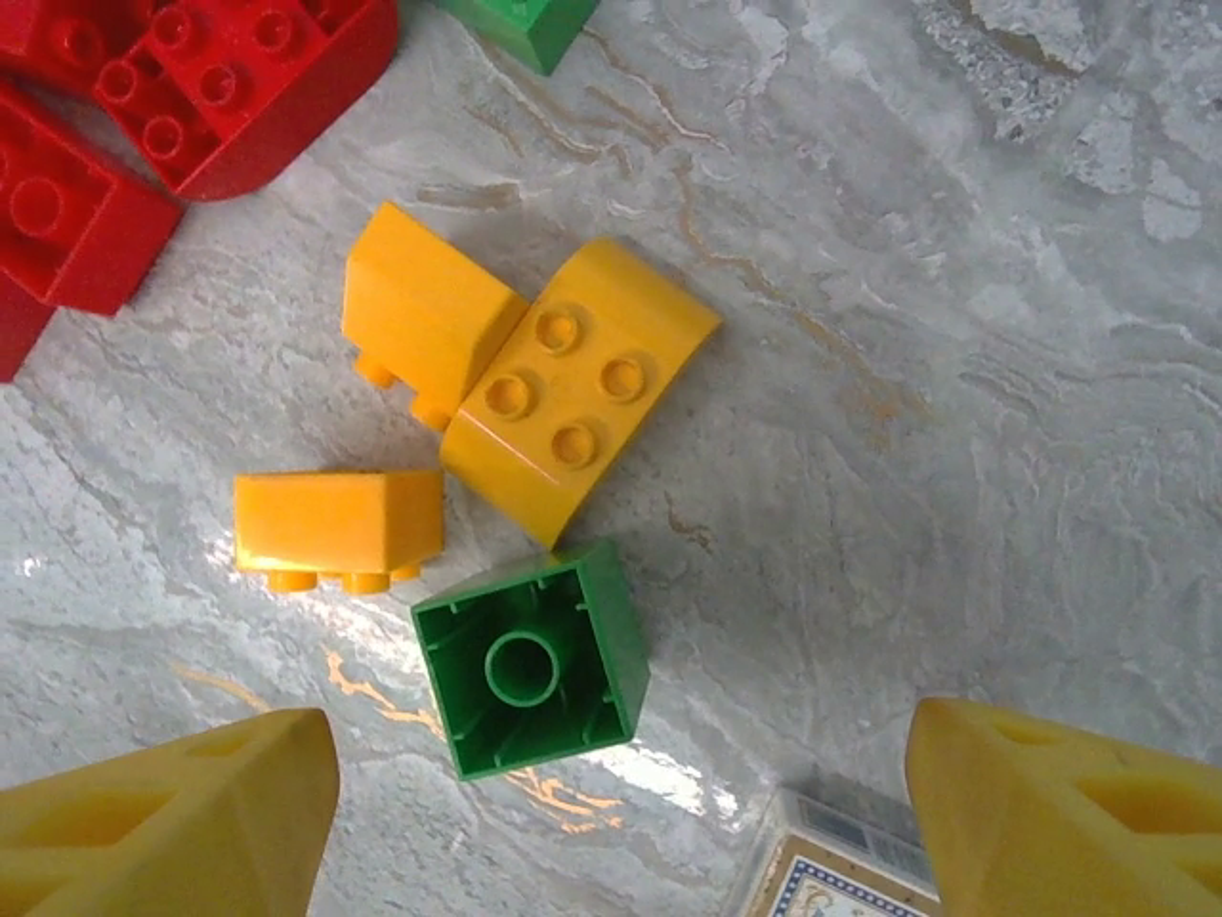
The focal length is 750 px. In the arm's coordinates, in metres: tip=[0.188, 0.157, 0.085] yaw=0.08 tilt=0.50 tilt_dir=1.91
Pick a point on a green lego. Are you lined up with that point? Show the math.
Green lego: pixel (531, 644)
Going straight down, the gripper lands at: (665, 630)
Offset right in the picture ≈ -0.023 m
Offset up in the picture ≈ 0.003 m
Picture right, in the arm's axes = (cos(yaw), sin(yaw)) = (cos(0.08), sin(0.08)) = (0.997, 0.080)
Picture up, in the arm's axes = (-sin(yaw), cos(yaw)) = (-0.080, 0.997)
Move = offset right × picture right + offset up × picture up = -0.023 × (0.997, 0.080) + 0.003 × (-0.080, 0.997) = (-0.023, 0.001) m
Target = tip + move = (0.188, 0.157) + (-0.023, 0.001) = (0.165, 0.158) m
Length of the move = √((-0.023)² + 0.001²) = 0.023 m
Lined up (within 0.02 m)? 0.023 ≥ 0.02, so no
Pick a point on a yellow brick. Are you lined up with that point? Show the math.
Yellow brick: pixel (608, 335)
Going straight down, the gripper lands at: (665, 630)
Offset right in the picture ≈ -0.008 m
Offset up in the picture ≈ 0.062 m
Picture right, in the arm's axes = (cos(yaw), sin(yaw)) = (cos(0.08), sin(0.08)) = (0.997, 0.080)
Picture up, in the arm's axes = (-sin(yaw), cos(yaw)) = (-0.080, 0.997)
Move = offset right × picture right + offset up × picture up = -0.008 × (0.997, 0.080) + 0.062 × (-0.080, 0.997) = (-0.013, 0.061) m
Target = tip + move = (0.188, 0.157) + (-0.013, 0.061) = (0.175, 0.218) m
Length of the move = √((-0.013)² + 0.061²) = 0.062 m
Lined up (within 0.02 m)? 0.062 ≥ 0.02, so no
